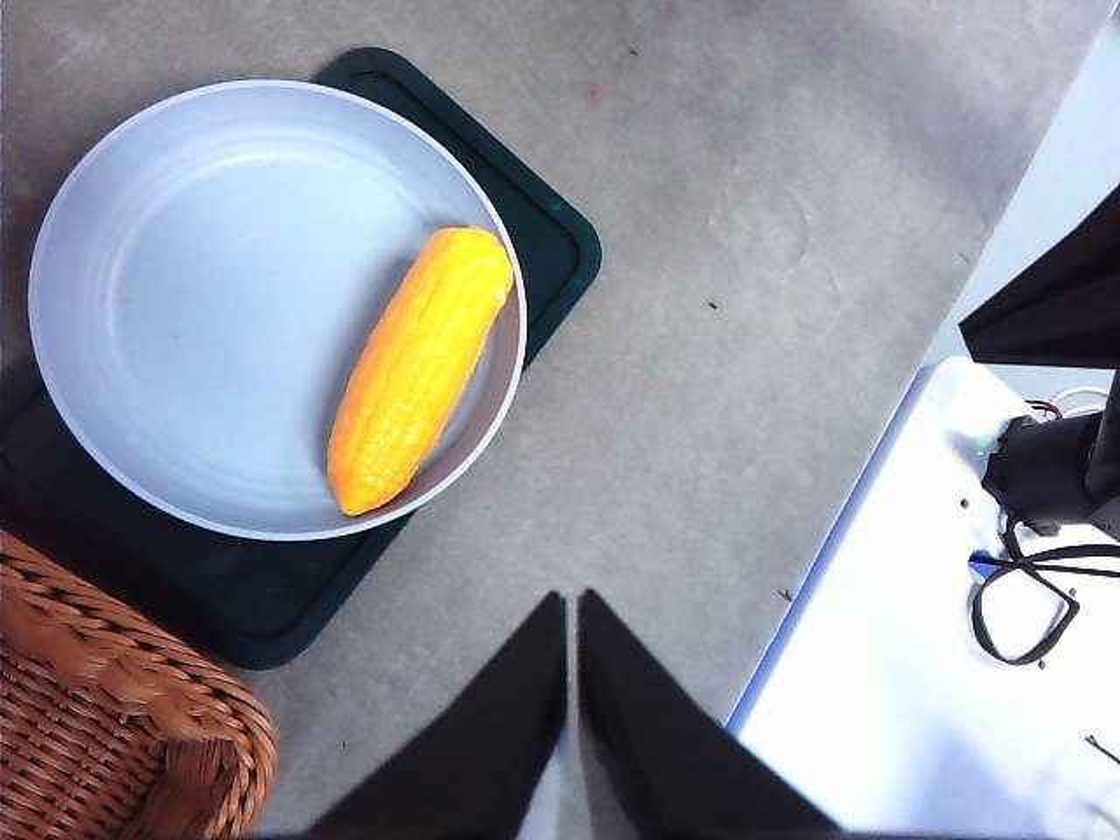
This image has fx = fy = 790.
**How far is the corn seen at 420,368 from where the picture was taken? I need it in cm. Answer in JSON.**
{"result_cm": 34.0}

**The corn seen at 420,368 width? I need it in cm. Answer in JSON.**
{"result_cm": 4.7}

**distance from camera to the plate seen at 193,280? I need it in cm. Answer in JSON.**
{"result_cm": 36.1}

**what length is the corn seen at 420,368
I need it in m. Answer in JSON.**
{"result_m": 0.140}

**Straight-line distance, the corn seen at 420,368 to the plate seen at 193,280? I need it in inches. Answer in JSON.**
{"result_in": 4.6}

